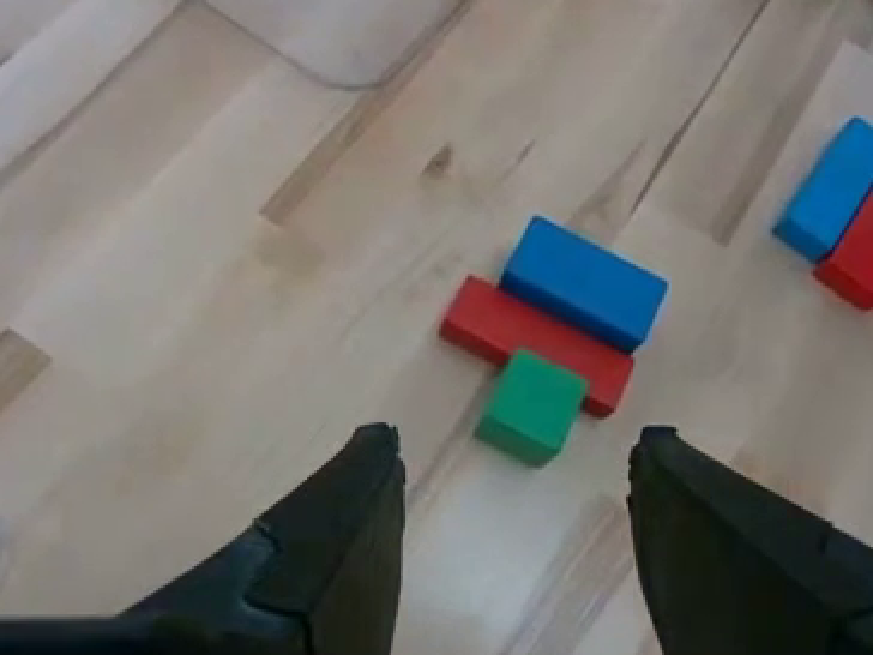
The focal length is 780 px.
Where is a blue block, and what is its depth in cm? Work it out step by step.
Pixel: (567, 277)
Edge pixels: (516, 250), (652, 320)
Apparent size = sqrt((652 - 516)**2 + (320 - 250)**2) = 153 px
Actual size ~ 5.9 cm
Distance from the camera = focal length * actual size / apparent size = 780 * 5.9 / 153 = 30.1 cm
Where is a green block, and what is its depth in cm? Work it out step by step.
Pixel: (540, 389)
Edge pixels: (511, 451), (554, 365)
Apparent size = sqrt((554 - 511)**2 + (451 - 365)**2) = 96 px
Actual size ~ 3.5 cm
Distance from the camera = focal length * actual size / apparent size = 780 * 3.5 / 96 = 28.4 cm
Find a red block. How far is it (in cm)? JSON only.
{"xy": [859, 269], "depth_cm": 33.7}
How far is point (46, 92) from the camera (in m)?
0.331
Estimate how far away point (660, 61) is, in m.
0.382
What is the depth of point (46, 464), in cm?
27.7
